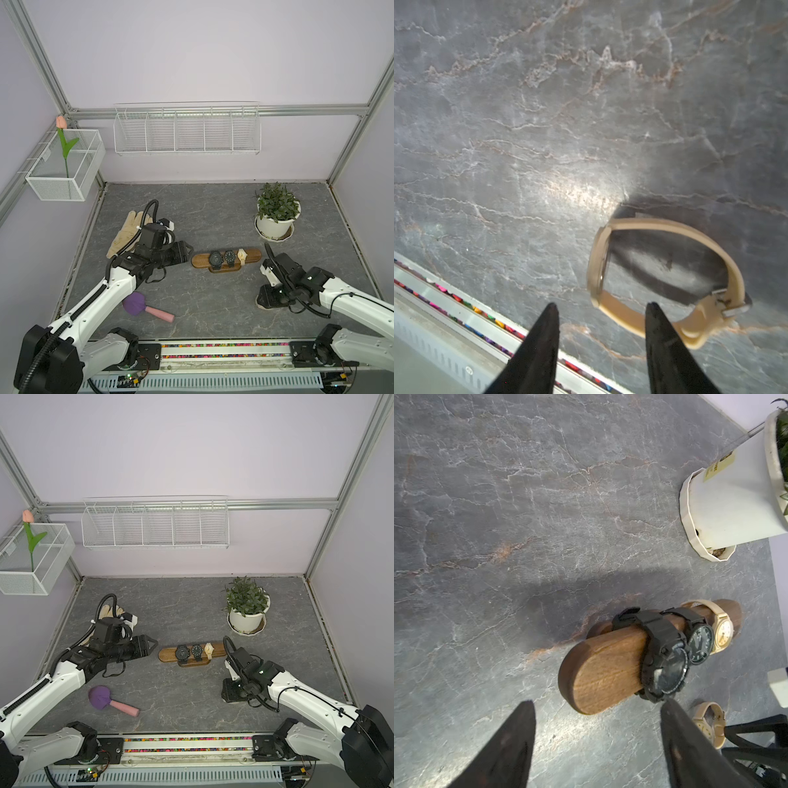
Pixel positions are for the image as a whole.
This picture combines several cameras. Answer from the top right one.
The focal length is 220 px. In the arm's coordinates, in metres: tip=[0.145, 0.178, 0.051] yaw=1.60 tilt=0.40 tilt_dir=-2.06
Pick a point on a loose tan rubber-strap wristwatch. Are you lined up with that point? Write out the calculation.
Loose tan rubber-strap wristwatch: at (659, 223)
Spot straight below the gripper: (626, 262)
Offset right in the picture ~ 0.019 m
Offset up in the picture ~ 0.029 m
Picture right, in the arm's axes = (cos(yaw), sin(yaw)) = (cos(1.60), sin(1.60)) = (-0.029, 1.000)
Picture up, in the arm's axes = (-sin(yaw), cos(yaw)) = (-1.000, -0.029)
Move = offset right * picture right + offset up * picture up = 0.019 * (-0.029, 1.000) + 0.029 * (-1.000, -0.029) = (-0.030, 0.018) m
New position = tip + move = (0.145, 0.178) + (-0.030, 0.018) = (0.115, 0.196) m
Distance to move = sqrt((-0.030)**2 + 0.018**2) = 0.035 m
Lined up (within 0.02 m)? 0.035 >= 0.02, so no
